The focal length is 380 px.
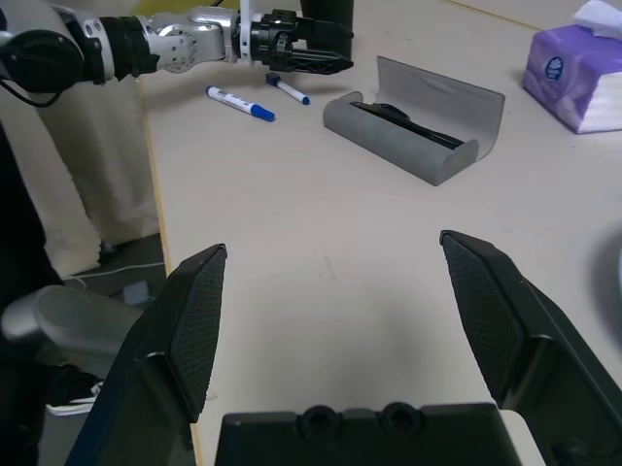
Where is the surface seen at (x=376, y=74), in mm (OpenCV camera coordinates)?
(96, -217, 518)

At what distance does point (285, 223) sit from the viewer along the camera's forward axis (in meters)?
0.314

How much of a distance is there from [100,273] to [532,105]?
53.72 inches

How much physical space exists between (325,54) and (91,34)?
0.823 feet

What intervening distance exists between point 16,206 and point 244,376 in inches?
26.48

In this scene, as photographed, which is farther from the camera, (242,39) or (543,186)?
(242,39)

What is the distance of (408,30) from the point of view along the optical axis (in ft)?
2.096

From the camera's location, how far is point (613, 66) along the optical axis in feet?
1.089

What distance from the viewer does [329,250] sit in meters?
0.287

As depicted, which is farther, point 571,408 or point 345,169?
point 345,169

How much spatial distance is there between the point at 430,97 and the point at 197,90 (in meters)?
0.319

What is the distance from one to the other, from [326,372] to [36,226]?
762 millimetres

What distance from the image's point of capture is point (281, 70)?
1.523 feet

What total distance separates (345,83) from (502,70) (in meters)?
0.206

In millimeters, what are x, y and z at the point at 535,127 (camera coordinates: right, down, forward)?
(236, -109, 388)

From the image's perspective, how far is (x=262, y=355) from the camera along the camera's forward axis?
0.229 meters

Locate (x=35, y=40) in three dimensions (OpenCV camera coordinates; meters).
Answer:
(-0.249, -0.178, 0.347)

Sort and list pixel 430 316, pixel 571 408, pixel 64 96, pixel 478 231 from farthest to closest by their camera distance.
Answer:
1. pixel 64 96
2. pixel 478 231
3. pixel 430 316
4. pixel 571 408

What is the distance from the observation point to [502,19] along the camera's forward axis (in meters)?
0.637

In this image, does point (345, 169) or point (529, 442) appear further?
point (345, 169)

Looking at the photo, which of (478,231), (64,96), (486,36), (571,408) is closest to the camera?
(571,408)

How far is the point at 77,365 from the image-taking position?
1.147 feet

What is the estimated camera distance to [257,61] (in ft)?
1.527
